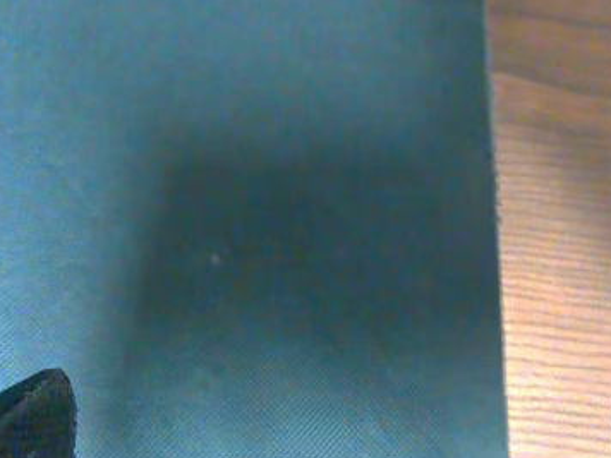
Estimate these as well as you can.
the lid near [138, 160] lateral displacement from the jaws ... 5 cm left
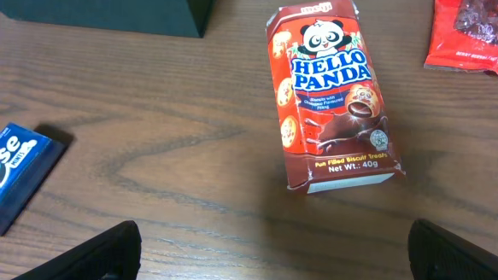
the red bag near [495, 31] lateral displacement from the jaws ... 18 cm right
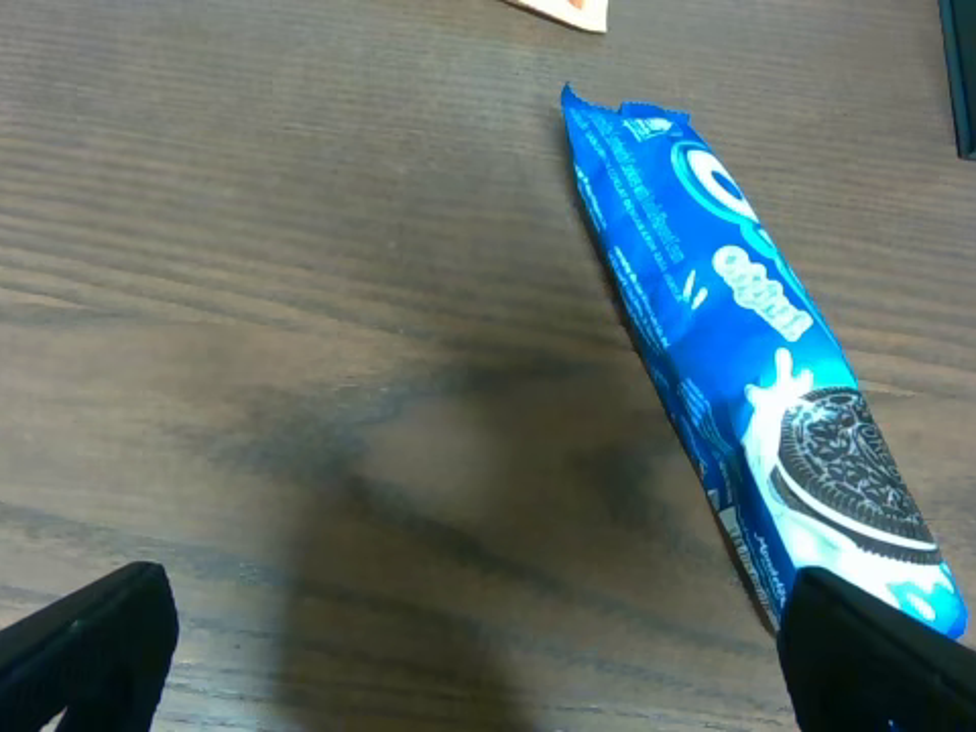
the blue Oreo packet near [753, 367] lateral displacement from the jaws ... 7 cm right
